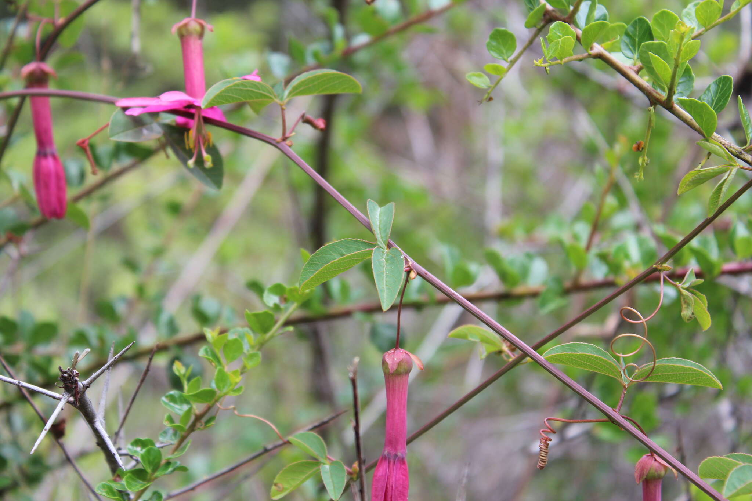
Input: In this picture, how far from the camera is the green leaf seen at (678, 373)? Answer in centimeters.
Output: 28.9 cm
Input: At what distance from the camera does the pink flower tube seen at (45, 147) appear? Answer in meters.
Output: 0.366 m
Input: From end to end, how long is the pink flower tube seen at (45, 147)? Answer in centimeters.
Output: 7.8 cm
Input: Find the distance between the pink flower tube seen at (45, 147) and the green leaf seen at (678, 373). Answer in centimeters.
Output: 30.9 cm
